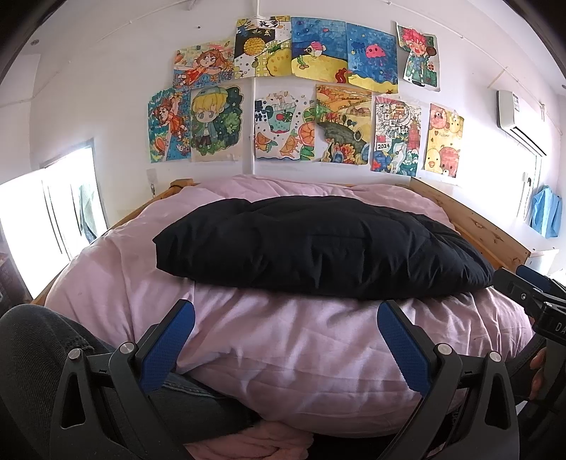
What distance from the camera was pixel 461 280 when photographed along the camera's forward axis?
0.648ft

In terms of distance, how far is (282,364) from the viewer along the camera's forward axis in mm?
166

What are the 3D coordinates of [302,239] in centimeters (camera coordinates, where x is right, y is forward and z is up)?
(1.6, 19.8, -0.2)

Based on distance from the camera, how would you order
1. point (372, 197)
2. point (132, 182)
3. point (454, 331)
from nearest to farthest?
point (454, 331) → point (372, 197) → point (132, 182)

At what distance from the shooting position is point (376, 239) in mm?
197

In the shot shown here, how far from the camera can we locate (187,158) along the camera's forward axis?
2.962ft

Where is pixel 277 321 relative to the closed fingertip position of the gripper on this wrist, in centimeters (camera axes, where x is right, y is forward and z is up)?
(-0.7, 6.2, -4.4)

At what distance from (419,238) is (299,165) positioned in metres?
0.75

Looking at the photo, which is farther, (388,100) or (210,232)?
(388,100)

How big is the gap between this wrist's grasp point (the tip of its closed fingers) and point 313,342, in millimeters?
83

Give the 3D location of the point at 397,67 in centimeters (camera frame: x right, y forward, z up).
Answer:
(46.4, 60.4, 70.1)

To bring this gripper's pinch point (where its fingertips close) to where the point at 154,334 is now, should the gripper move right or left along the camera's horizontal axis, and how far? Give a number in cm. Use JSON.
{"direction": "left", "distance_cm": 5.6}

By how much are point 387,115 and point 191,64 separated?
2.809ft

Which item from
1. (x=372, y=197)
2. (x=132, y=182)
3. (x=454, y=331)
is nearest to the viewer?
(x=454, y=331)

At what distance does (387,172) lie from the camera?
2.828 feet

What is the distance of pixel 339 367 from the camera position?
0.537ft

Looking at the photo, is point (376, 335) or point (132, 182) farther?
point (132, 182)

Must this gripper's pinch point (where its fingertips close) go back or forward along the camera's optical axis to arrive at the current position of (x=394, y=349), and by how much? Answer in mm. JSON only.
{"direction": "back", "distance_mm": 40}

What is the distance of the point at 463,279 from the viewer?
198mm

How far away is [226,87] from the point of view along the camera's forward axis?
0.73 meters

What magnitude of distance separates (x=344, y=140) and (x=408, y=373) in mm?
892

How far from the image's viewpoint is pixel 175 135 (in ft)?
2.77

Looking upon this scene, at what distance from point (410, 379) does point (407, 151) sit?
987 millimetres

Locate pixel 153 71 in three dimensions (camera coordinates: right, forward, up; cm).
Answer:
(-64.2, 68.0, 80.6)

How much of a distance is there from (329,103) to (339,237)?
0.77 meters

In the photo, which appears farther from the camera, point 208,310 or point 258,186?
point 258,186

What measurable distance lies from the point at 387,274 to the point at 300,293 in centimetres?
8.9
